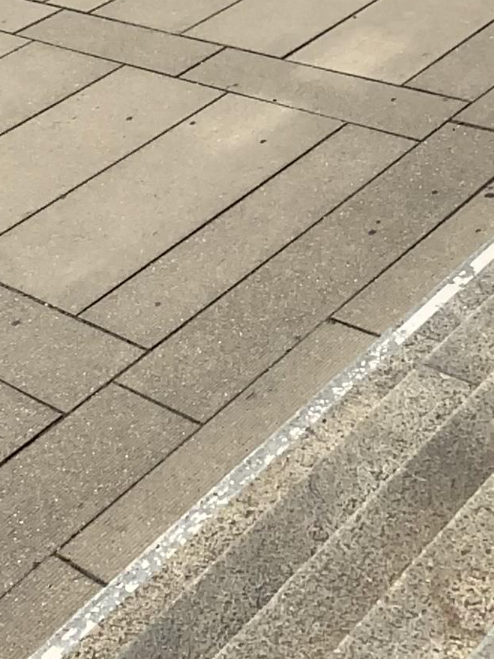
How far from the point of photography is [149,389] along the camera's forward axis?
428 centimetres

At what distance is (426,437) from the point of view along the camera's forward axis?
11.2 ft

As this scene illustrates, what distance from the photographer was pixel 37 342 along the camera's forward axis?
15.2ft

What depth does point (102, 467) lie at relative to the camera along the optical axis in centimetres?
397

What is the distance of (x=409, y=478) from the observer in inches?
127

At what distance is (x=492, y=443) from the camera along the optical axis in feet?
10.4

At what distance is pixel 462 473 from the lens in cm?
311

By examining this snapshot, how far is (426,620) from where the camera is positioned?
2.61 metres
